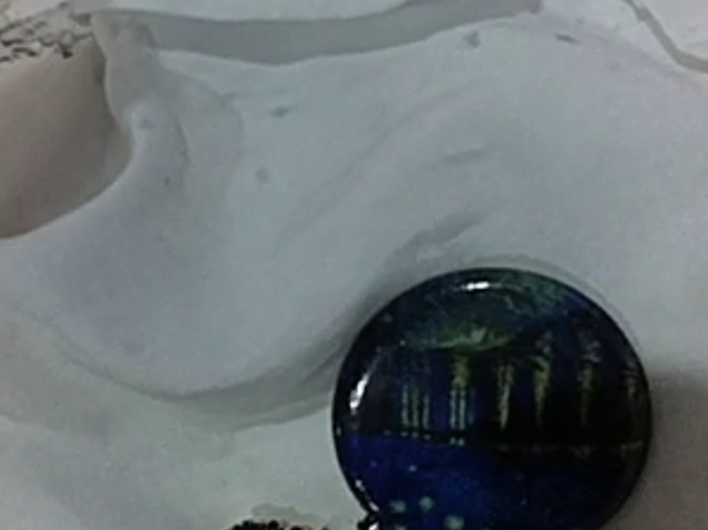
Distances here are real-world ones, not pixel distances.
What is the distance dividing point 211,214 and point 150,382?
29 mm

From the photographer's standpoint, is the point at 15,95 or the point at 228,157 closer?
the point at 228,157

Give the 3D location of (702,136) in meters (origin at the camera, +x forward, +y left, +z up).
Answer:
(0.108, -0.050, 0.018)

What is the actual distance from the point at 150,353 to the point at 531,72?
0.07 m

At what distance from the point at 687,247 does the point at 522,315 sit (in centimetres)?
2.6

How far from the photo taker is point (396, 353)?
0.11m

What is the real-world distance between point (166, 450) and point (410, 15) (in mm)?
80

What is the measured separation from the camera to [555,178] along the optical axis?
11.4 centimetres

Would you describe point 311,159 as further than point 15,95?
No

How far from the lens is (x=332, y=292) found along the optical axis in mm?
119

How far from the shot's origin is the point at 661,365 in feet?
0.35

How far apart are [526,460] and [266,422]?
40 mm

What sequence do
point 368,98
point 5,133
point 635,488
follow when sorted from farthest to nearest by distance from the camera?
point 5,133, point 368,98, point 635,488

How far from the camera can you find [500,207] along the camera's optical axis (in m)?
0.12

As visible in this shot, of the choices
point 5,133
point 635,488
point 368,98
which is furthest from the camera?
point 5,133

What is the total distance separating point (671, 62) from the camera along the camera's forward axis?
0.11 metres

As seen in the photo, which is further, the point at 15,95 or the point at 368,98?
the point at 15,95

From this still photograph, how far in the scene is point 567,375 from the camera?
0.343 ft

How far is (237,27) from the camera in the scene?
0.440 feet

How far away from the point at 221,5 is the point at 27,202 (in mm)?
56

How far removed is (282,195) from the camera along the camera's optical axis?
0.417ft

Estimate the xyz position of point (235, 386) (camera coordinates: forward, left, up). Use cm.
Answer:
(12.0, 1.8, -1.8)

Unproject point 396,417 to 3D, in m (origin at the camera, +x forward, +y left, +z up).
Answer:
(0.110, -0.006, -0.021)
